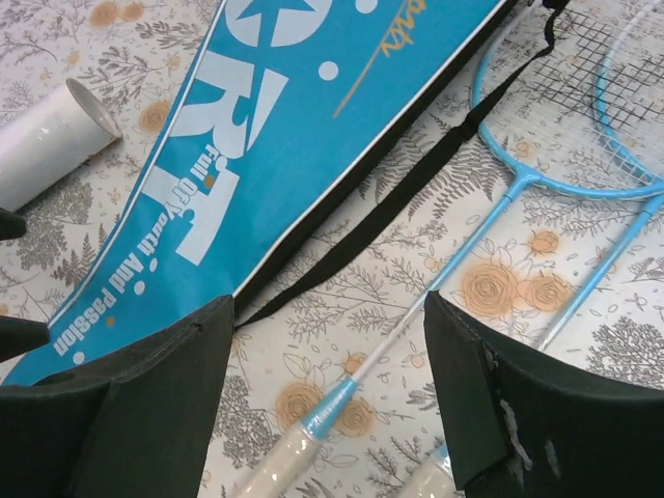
The racket shafts @ [488, 223] and the point at [165, 427] are 0.281 m apart.
The image puts the white shuttlecock tube @ [47, 140] at a depth of 0.374 m.
As far as I can tell, the racket shafts @ [488, 223] are 0.314 m from the camera.
